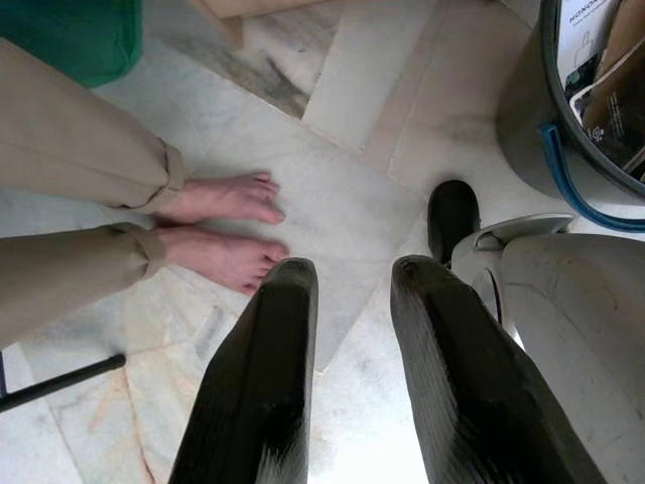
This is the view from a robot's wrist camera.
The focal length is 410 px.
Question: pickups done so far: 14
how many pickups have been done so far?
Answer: 14 pickups

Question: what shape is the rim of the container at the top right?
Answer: curved, looks round

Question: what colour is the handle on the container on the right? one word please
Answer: blue

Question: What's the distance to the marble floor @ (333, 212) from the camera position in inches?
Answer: 25.0 in

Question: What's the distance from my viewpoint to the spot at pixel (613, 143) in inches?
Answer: 17.2 in

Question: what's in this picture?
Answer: a top-down view past two dark gripper fingers of a stone floor, with someone's bare feet and rolled-up trousers on the left and a container holding some stuff at the top right.

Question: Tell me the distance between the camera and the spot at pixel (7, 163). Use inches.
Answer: 11.1 in

